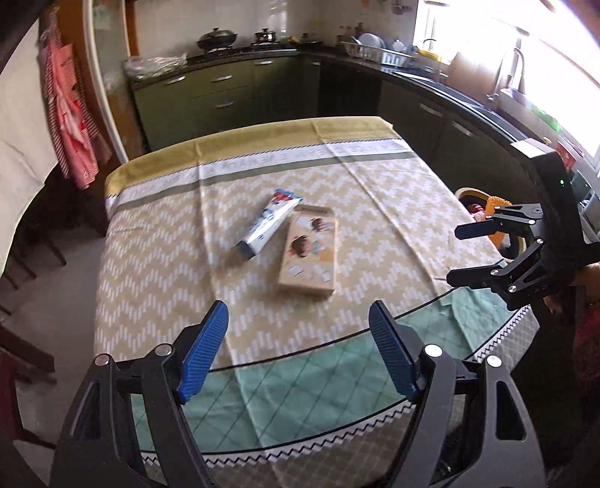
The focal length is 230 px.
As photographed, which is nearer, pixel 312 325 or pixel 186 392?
pixel 186 392

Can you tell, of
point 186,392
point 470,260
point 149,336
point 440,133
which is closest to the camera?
point 186,392

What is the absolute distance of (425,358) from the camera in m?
0.07

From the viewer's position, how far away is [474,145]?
0.58 metres

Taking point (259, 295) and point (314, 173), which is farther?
point (314, 173)

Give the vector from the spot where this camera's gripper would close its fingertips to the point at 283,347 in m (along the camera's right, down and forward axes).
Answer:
(-0.013, 0.058, 0.066)

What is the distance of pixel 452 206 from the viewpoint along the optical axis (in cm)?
32.4

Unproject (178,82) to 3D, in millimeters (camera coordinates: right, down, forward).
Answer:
(-801, -1091, 1102)

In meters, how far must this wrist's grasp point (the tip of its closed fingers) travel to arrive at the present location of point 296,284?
0.09

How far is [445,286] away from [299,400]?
20.5 centimetres

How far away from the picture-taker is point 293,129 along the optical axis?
42.1 centimetres

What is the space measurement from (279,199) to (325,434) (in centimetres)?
26.4

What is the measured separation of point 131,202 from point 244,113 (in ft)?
4.99

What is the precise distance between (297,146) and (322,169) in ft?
0.28

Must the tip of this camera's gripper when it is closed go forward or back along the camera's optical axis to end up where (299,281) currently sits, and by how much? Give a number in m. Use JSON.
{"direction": "forward", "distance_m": 0.093}

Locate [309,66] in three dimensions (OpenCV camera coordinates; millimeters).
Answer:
(79, -1277, 1278)

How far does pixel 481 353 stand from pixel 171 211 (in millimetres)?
448

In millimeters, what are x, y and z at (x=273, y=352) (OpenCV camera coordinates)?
(-22, 97, 193)

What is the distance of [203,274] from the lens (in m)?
0.24

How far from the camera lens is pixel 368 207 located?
1.015 ft

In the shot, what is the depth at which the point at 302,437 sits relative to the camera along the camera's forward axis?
0.14 meters

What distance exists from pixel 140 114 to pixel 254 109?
0.87 metres

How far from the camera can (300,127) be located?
42.5 centimetres

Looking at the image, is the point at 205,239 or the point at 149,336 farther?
the point at 205,239

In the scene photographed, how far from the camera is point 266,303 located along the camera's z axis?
22.3cm

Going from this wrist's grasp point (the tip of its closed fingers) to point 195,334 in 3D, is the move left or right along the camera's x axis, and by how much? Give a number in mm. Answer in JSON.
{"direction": "left", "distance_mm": 43}

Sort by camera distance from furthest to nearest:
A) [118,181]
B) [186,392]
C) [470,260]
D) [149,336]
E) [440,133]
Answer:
[440,133], [118,181], [470,260], [149,336], [186,392]
